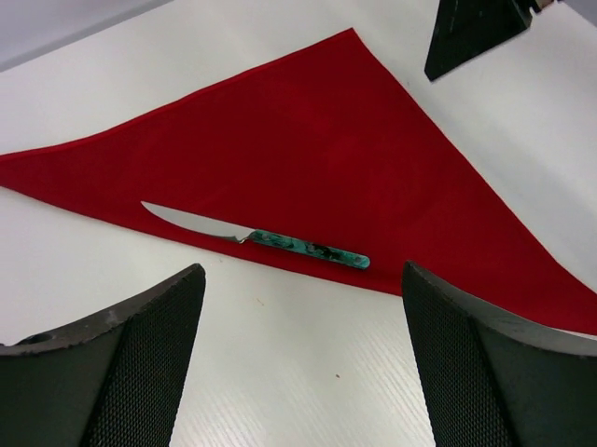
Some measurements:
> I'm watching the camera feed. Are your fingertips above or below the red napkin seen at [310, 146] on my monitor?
below
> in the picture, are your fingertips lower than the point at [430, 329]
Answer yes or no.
no
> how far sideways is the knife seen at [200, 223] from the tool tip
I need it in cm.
left 10.3 cm
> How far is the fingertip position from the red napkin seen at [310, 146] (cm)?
28.8 cm
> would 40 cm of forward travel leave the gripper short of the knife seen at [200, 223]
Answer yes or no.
no
